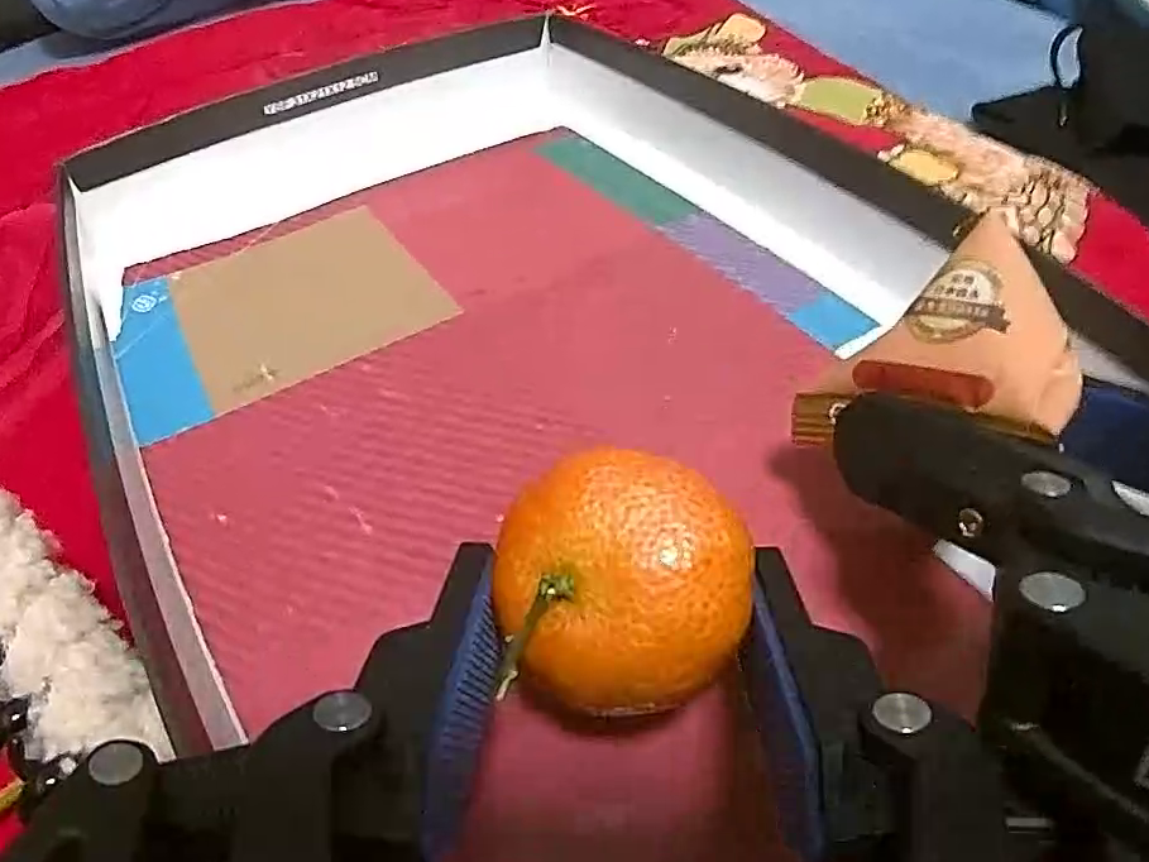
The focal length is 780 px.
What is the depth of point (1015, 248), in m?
0.130
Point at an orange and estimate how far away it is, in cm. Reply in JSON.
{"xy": [625, 568], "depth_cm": 10.0}
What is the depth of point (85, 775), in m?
0.059
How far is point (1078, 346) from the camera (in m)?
0.177
